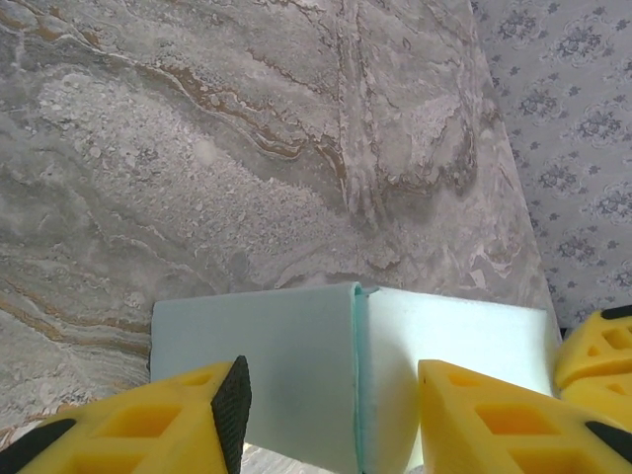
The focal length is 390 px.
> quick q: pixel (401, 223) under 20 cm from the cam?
no
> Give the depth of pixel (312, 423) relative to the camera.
8.7 cm
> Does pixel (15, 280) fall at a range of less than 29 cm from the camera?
yes
